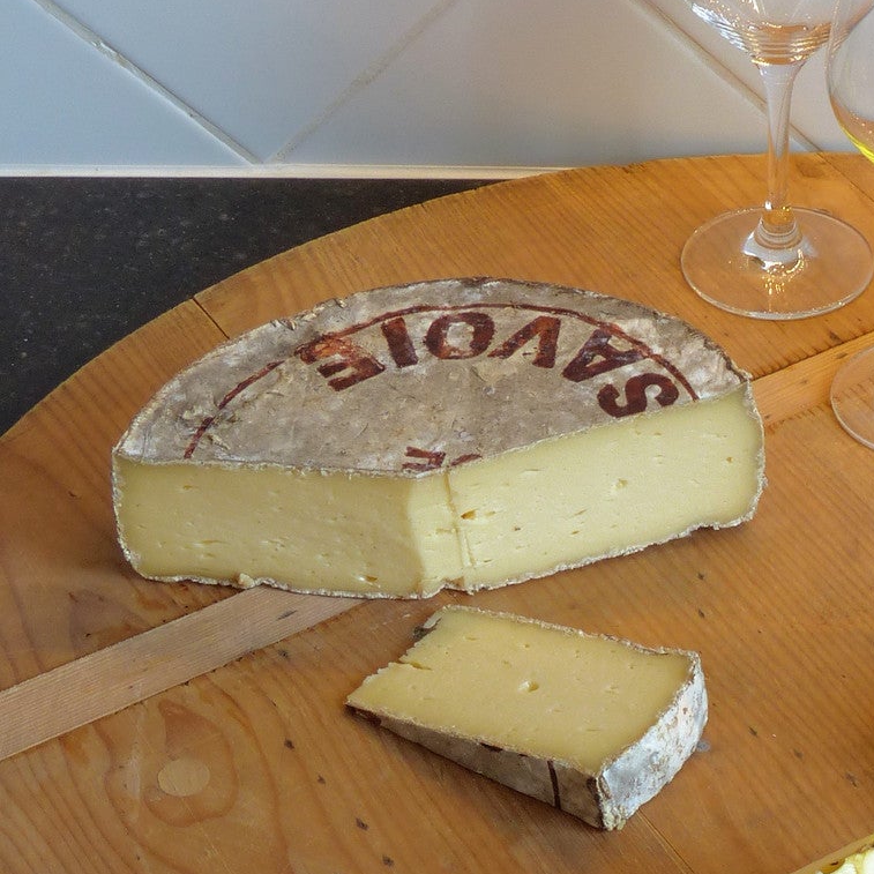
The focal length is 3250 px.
How far is the slice of cheese at 438,441 from me, looking through this camera? [feet] Answer: 3.3
Relative to the camera, is point 171,179 nearer than point 356,390? Reply YES or NO. Answer: NO
how far is point 6,229 from the slice of cheese at 438,441 in real life
[feet] Answer: 1.0
What's the camera's distance to point 6,229? [feet] Answer: 4.0
Say the depth of point 340,54. [feet] Answer: 4.0
Between point 356,390 and point 340,54, how far is it? [feet] Answer: 0.8
